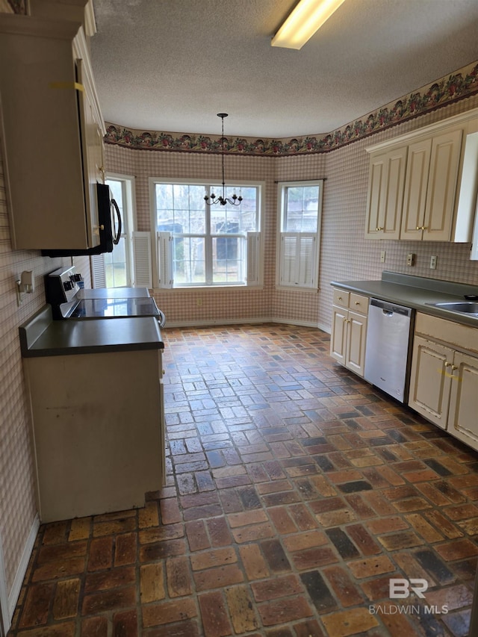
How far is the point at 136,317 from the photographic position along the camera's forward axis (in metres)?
2.50

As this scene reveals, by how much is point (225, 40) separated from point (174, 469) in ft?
9.46

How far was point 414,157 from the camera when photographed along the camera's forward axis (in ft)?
11.0

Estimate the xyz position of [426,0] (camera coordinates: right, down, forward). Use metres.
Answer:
(1.08, -1.83, 2.31)

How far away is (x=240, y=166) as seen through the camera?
5801 millimetres

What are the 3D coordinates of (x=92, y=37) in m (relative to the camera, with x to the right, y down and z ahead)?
(-1.00, -1.92, 2.76)

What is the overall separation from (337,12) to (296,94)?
1435mm

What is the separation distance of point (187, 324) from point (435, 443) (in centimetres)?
396

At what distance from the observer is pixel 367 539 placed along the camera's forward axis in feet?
6.22

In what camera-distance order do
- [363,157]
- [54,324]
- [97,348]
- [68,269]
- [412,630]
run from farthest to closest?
[363,157], [68,269], [54,324], [97,348], [412,630]

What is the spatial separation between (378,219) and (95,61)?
2788 mm

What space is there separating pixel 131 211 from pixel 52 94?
3931mm

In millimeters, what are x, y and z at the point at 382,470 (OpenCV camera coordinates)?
(871, 923, 2447)

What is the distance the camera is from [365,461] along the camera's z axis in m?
2.54

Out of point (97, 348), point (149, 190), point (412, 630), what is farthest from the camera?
point (149, 190)

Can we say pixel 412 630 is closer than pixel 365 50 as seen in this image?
Yes

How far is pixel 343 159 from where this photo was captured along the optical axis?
5105 millimetres

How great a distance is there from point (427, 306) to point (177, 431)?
6.58ft

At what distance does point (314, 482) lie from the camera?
7.63ft

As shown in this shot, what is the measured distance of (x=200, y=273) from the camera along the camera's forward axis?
602cm

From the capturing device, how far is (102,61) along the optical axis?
124 inches

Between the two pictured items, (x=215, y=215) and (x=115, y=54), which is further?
(x=215, y=215)

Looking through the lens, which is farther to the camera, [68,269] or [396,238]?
[396,238]
